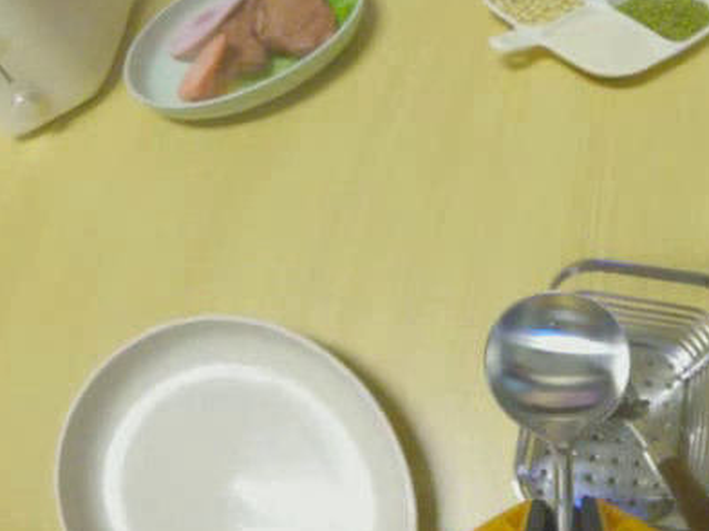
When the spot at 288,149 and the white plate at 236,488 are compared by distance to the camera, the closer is the white plate at 236,488.
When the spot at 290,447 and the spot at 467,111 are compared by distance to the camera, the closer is the spot at 290,447.
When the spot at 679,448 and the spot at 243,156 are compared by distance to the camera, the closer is the spot at 679,448.
